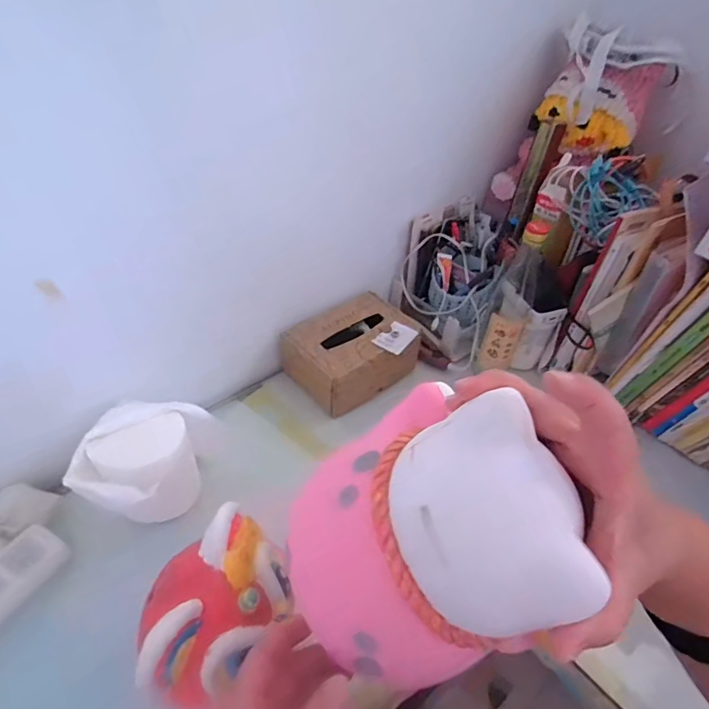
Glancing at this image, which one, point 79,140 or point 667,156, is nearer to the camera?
point 667,156

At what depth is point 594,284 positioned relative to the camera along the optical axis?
0.68m

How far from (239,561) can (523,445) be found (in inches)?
10.20

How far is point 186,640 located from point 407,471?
0.731 feet

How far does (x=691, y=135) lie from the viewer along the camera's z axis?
70.8cm

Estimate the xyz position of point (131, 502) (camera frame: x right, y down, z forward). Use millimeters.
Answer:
(-229, 152, 484)

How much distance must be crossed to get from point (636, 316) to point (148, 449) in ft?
2.15

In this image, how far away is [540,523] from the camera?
231mm

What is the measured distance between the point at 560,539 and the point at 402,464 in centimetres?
8.6

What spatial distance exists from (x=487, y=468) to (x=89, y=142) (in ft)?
3.08

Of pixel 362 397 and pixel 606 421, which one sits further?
pixel 362 397

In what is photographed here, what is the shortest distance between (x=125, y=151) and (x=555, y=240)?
79.6 centimetres

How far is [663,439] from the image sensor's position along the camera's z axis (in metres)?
0.70

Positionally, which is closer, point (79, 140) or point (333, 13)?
point (79, 140)

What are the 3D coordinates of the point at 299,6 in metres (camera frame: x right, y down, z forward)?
(-0.122, -0.776, 1.052)

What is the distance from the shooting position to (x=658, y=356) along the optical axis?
0.66 metres

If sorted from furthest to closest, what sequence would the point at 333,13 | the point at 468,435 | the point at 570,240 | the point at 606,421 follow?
the point at 333,13
the point at 570,240
the point at 468,435
the point at 606,421

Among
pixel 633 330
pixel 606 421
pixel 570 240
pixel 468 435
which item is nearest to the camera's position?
pixel 606 421

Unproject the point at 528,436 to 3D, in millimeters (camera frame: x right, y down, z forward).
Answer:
(90, 42, 246)

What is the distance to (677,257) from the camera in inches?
22.31

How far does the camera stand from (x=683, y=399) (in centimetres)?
65.6

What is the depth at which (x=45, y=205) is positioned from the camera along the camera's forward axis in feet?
2.71

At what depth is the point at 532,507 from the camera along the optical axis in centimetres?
23.4
